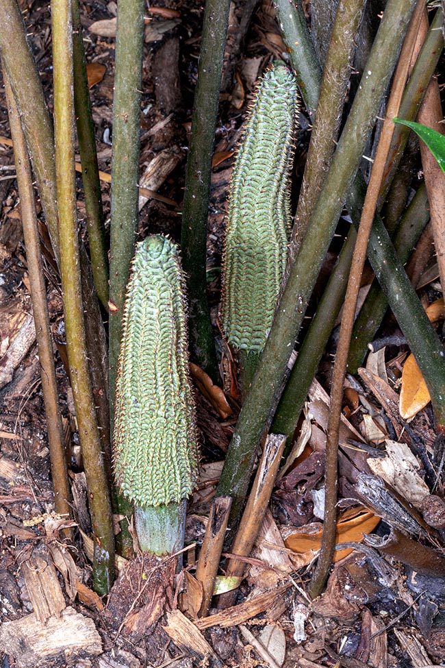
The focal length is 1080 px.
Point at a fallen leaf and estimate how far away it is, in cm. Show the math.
Location: (342, 535)
Endpoints: (289, 549), (379, 517)
Span in pixels = sqrt((379 - 289)^2 + (549 - 517)^2) = 96 px
Actual span ≈ 7.1 cm
Distance = focal length * actual span / span in pixels = 1080 * 7.1 / 96 = 79.9 cm
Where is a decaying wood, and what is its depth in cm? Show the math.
Location: (212, 549)
Endpoints: (201, 615), (222, 497)
Span in pixels = sqrt((222 - 201)^2 + (615 - 497)^2) = 120 px
Actual span ≈ 8.5 cm
Distance = focal length * actual span / span in pixels = 1080 * 8.5 / 120 = 76.5 cm
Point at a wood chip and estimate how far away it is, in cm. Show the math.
Location: (244, 610)
Endpoints: (198, 628), (291, 585)
Span in pixels = sqrt((291 - 198)^2 + (628 - 585)^2) = 102 px
Actual span ≈ 7.5 cm
Distance = focal length * actual span / span in pixels = 1080 * 7.5 / 102 = 79.4 cm
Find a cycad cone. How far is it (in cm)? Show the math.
Location: (155, 397)
Endpoints: (155, 236), (157, 553)
Span in pixels = sqrt((157 - 155)^2 + (553 - 236)^2) = 317 px
Actual span ≈ 21.2 cm
Distance = focal length * actual span / span in pixels = 1080 * 21.2 / 317 = 72.2 cm
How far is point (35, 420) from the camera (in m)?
0.857
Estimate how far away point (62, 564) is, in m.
0.800
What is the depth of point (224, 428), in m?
0.862
